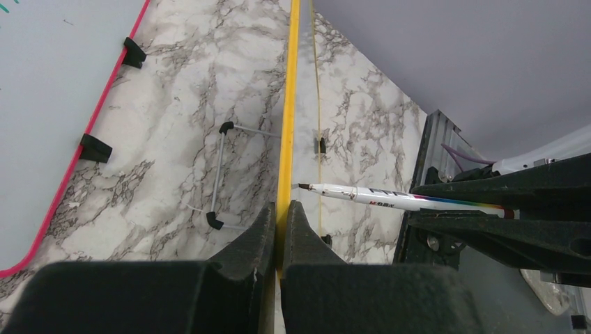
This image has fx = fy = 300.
Of the surface at <235, 96> and the surface at <311, 60>, the camera is closer to the surface at <235, 96>.
The depth at the surface at <196, 115> is forty-two centimetres.
Measured in 3D, the distance from the surface at <454, 60> to the surface at <81, 168> is seventy-five centimetres.
Comparing the surface at <81, 168> and the surface at <50, 49>, the more distant object is the surface at <81, 168>.
Measured from the camera, the surface at <454, 60> is seventy centimetres away.
Taking depth into account, the surface at <196, 115> and the surface at <19, 126> are twenty centimetres apart.
